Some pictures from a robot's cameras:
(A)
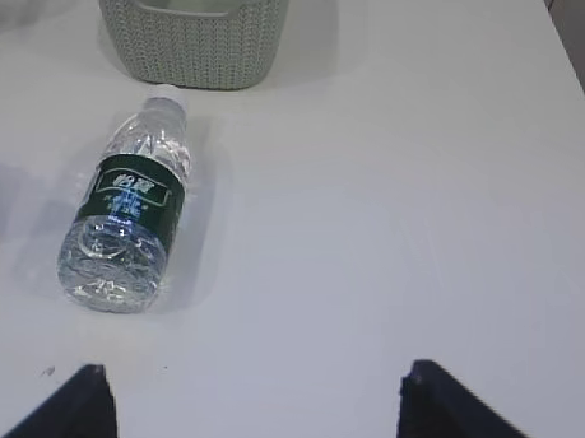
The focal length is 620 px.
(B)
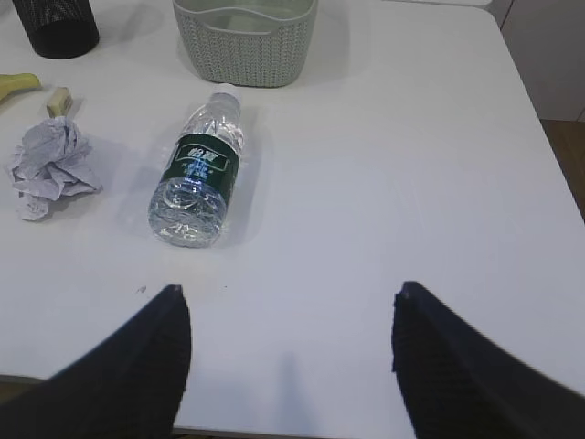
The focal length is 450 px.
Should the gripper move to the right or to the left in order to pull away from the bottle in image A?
Right.
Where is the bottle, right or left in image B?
Left.
